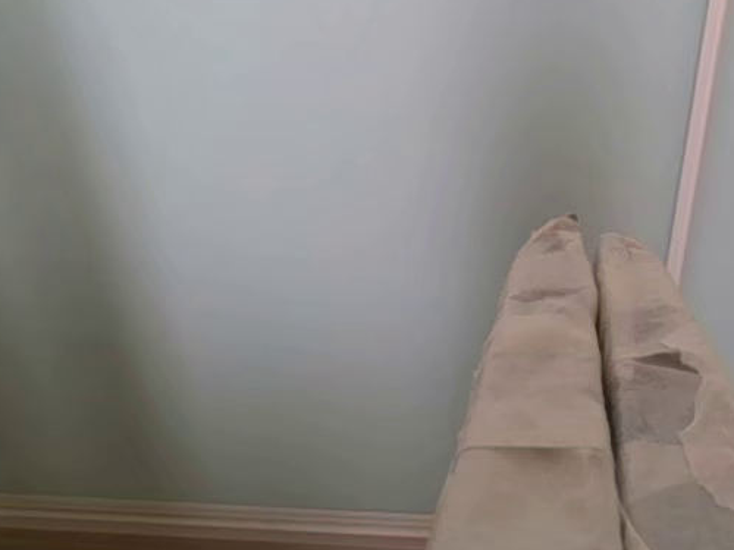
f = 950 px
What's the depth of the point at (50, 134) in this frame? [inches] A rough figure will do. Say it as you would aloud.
twenty-nine inches
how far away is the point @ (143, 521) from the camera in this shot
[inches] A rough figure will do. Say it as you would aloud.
thirty-six inches
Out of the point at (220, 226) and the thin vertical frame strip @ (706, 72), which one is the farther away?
the point at (220, 226)
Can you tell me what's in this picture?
Two gripper fingers wrapped in worn beige tape are in front of a plain pale grey-green panel with a light strip on the right and ridged trim along the bottom.
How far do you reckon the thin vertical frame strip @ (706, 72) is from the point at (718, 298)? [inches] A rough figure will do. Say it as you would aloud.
seven inches
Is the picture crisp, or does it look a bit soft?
It looks rather soft, with little fine detail on the broad pale surface.
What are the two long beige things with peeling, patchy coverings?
The gripper's tape-wrapped fingers
